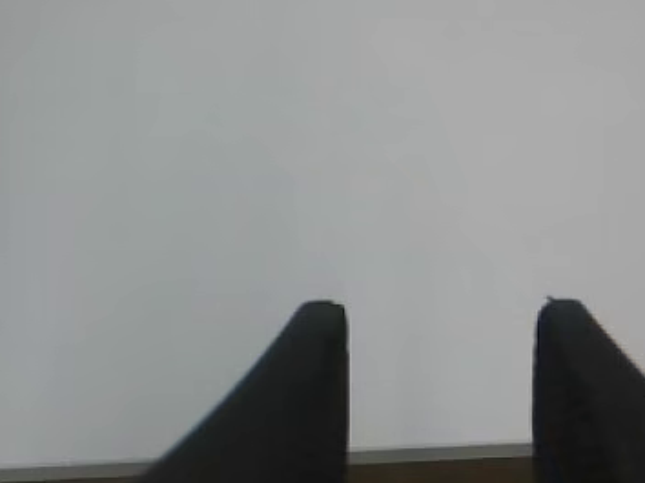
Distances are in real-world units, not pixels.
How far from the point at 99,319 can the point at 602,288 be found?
0.211 meters

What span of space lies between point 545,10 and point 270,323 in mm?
225

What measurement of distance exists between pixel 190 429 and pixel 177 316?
48mm

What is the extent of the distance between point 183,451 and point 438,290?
30.4cm

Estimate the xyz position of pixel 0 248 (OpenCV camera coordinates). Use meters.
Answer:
(-0.138, 0.002, 0.411)

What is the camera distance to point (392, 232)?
0.401m

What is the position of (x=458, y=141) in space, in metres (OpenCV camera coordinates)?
(0.065, -0.048, 0.423)

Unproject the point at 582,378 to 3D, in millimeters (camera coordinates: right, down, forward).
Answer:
(27, 14, 94)

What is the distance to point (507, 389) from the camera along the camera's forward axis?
361 mm

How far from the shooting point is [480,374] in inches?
14.38

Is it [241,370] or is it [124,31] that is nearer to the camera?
[241,370]

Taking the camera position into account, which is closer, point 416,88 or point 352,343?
point 352,343

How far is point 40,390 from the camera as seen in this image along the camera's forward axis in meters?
0.378

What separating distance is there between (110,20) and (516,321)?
0.264 m

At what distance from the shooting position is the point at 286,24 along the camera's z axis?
18.46 inches

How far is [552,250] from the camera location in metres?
0.390

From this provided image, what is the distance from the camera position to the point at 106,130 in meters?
0.440

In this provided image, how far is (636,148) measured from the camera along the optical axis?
0.414 metres

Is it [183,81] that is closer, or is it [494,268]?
[494,268]

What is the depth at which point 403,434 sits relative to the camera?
1.167ft
